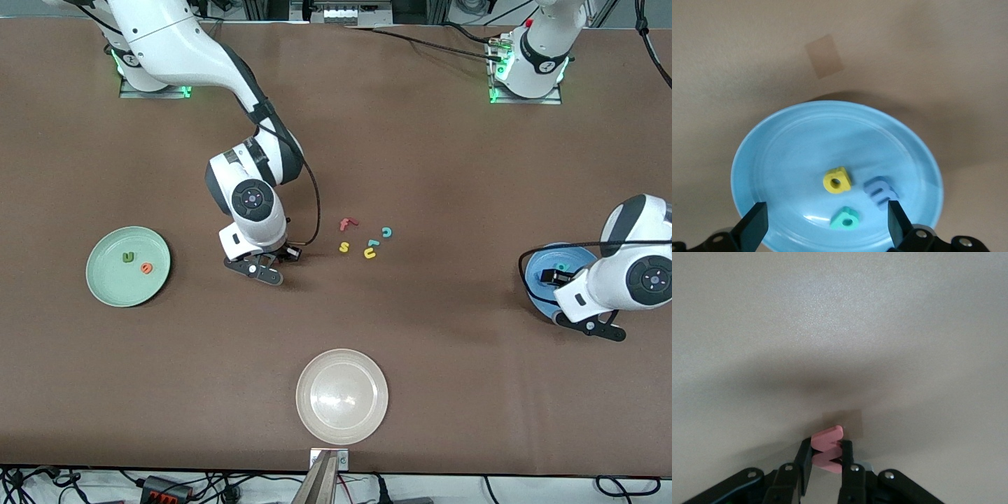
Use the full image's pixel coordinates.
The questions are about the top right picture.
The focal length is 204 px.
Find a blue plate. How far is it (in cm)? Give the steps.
Pixel: (777, 136)
Endpoints: (731, 176), (941, 176)
Apparent size = 941 − 731 = 210 px
Real size ≈ 18.7 cm
Depth = focal length × real size ÷ apparent size = 204 × 18.7 ÷ 210 = 18.2 cm
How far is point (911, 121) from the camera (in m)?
0.181
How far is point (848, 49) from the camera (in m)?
0.163
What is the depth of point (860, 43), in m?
0.161
